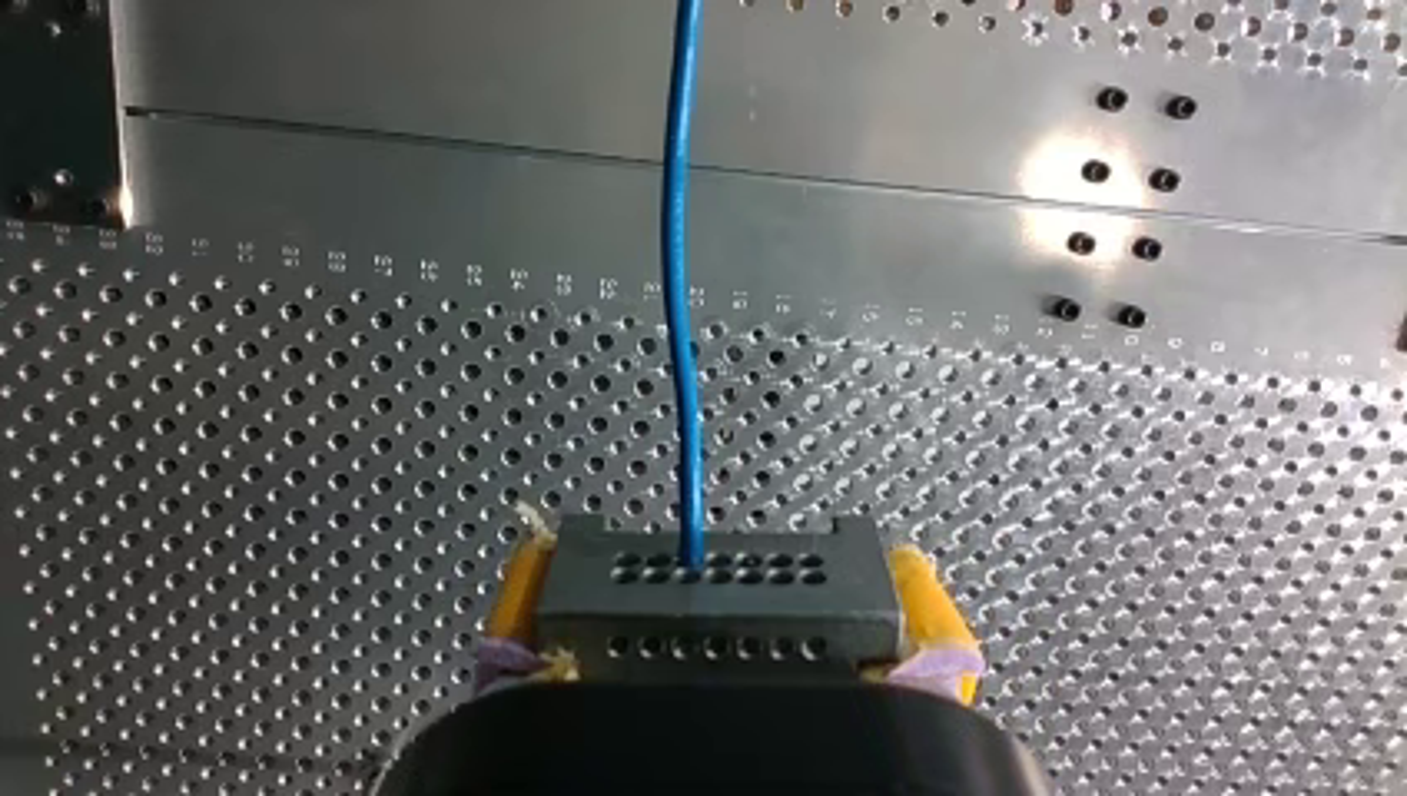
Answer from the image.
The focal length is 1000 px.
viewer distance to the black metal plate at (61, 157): 42.4cm
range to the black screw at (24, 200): 42.9cm
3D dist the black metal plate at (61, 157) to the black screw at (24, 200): 2.6cm
